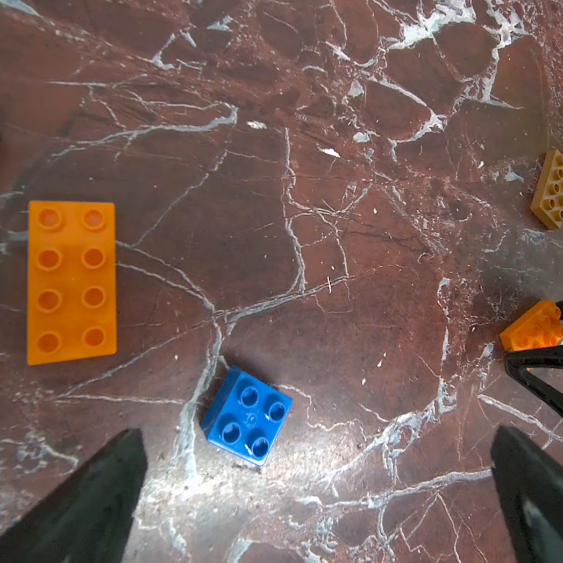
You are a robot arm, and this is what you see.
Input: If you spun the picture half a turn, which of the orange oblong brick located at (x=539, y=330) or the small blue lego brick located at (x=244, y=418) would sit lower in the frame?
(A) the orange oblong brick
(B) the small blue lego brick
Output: (A)
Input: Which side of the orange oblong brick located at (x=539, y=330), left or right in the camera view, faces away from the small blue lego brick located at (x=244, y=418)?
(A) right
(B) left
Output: (A)
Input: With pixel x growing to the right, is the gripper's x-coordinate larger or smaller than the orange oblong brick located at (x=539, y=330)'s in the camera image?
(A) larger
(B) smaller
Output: (B)
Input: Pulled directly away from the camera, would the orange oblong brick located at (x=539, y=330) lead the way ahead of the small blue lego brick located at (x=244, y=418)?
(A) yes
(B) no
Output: (A)
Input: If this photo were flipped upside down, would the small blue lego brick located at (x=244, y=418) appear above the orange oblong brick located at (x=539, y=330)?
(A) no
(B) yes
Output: (B)
